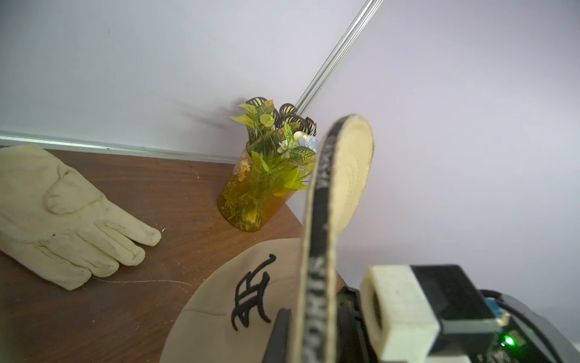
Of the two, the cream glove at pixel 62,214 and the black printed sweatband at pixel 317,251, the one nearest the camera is the black printed sweatband.
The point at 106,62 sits 335 mm from the camera.
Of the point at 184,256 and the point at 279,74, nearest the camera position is the point at 184,256.
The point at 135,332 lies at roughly 267 mm from the camera.
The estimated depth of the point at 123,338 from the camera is 256 mm.
